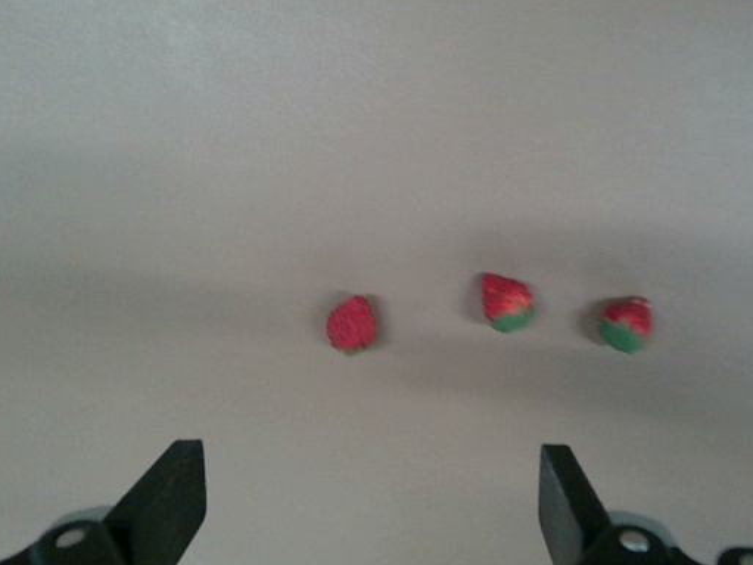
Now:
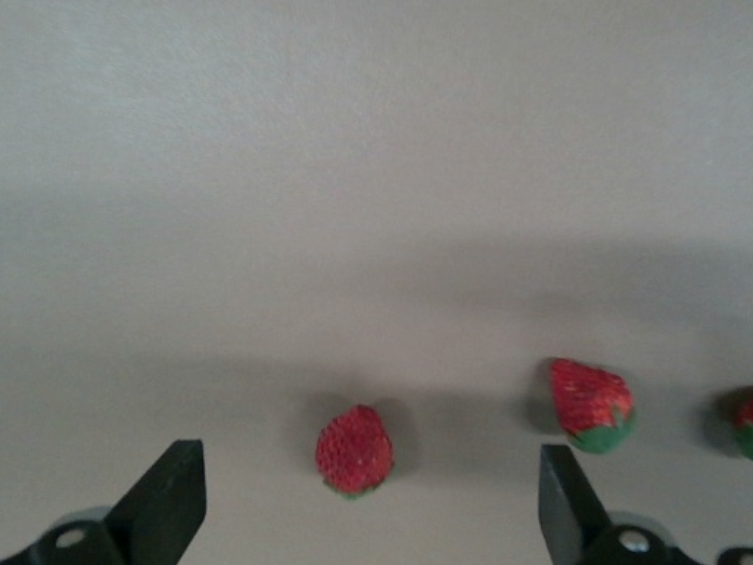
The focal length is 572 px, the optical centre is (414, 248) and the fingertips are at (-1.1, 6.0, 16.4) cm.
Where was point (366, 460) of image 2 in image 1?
[359, 328]
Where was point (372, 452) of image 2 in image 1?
[363, 323]
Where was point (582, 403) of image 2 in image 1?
[498, 299]
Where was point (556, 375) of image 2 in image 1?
[485, 283]
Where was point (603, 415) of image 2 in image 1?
[509, 306]
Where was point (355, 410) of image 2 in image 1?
[353, 299]
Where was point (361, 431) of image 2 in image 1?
[356, 310]
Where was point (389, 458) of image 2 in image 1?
[374, 330]
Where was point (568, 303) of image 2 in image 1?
[496, 237]
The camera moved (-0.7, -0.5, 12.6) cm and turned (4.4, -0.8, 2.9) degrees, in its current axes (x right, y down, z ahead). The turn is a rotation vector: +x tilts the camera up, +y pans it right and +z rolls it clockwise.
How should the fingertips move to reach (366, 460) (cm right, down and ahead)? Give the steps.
Same point in image 1: (359, 328)
Lens distortion: small
With the camera's turn undone = (359, 328) rotated by (-4.4, 0.8, -2.9) degrees = (372, 376)
Parallax in y = 376 - 460 = -84 px
Pixels from centre = 376 - 248 = 128 px
Depth = (focal length × move down - pixels from centre × move ahead) / parallax = (572 × (-0.5) - 128 × 12.6) / (-84) = (-286 - 1612.8) / (-84) = -1898.8 / (-84) = 22.6 cm
Right of the camera = (x - centre x) × depth / focal length = (366 - 414) × 22.6 / 572 = -1.9 cm
Down from the camera = (y - centre y) × depth / focal length = (460 - 248) × 22.6 / 572 = 8.4 cm
Offset = (right, down, depth) - fingertips = (-1.9, 8.4, 22.6) - (-1.1, 6.0, 16.4) = (-0.8, 2.4, 6.2) cm
Would the fingertips close on that exact spot? no
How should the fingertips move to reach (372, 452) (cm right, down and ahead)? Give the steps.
Same point in image 1: (363, 323)
Lens distortion: small
With the camera's turn undone = (363, 323) rotated by (-4.4, 0.8, -2.9) degrees = (375, 370)
Parallax in y = 370 - 452 = -82 px
Pixels from centre = 370 - 248 = 122 px
Depth = (focal length × move down - pixels from centre × move ahead) / parallax = (572 × (-0.5) - 122 × 12.6) / (-82) = (-286 - 1537.2) / (-82) = -1823.2 / (-82) = 22.2 cm
Right of the camera = (x - centre x) × depth / focal length = (372 - 414) × 22.2 / 572 = -1.6 cm
Down from the camera = (y - centre y) × depth / focal length = (452 - 248) × 22.2 / 572 = 7.9 cm
Offset = (right, down, depth) - fingertips = (-1.6, 7.9, 22.2) - (-1.1, 6.0, 16.4) = (-0.5, 1.9, 5.8) cm
Would the fingertips close on that exact spot? no
